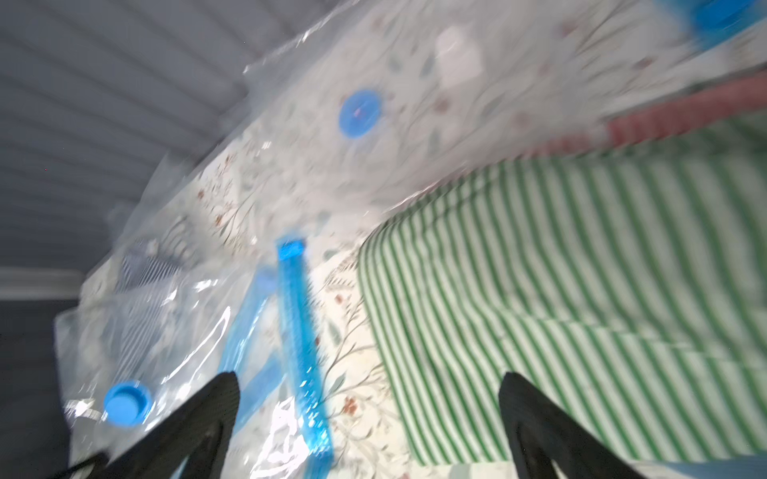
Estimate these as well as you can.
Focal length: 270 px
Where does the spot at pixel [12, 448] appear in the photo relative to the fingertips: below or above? below
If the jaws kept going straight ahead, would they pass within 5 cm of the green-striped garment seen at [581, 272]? no
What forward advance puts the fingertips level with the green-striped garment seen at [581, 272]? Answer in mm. 56
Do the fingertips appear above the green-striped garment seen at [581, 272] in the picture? no
